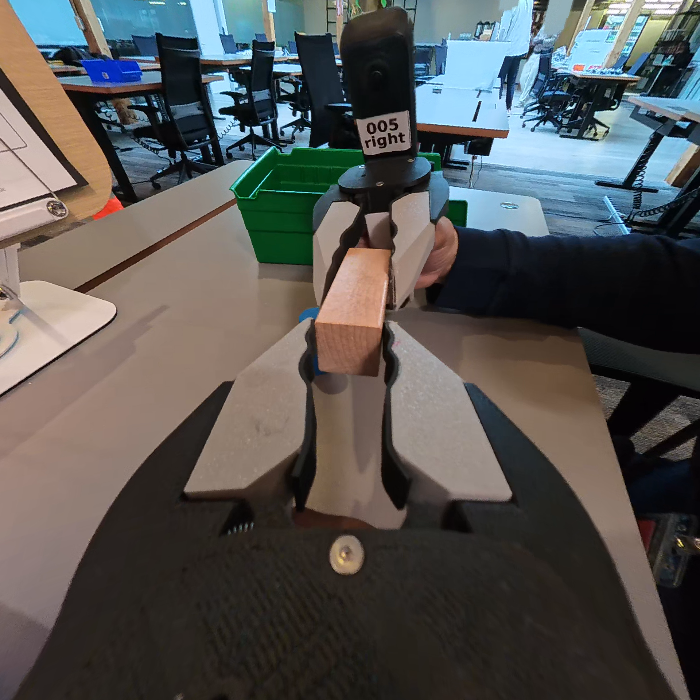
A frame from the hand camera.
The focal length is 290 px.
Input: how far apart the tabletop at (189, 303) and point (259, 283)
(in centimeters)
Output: Approx. 8.7 centimeters.
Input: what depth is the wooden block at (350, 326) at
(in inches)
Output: Approx. 4.9 inches.
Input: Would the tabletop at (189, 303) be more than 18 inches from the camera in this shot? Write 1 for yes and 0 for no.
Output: 0
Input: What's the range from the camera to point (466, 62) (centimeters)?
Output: Approx. 259.2 centimeters.
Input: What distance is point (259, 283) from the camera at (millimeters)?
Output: Approx. 392 millimeters.
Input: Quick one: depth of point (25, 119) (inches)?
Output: Approx. 9.1 inches.
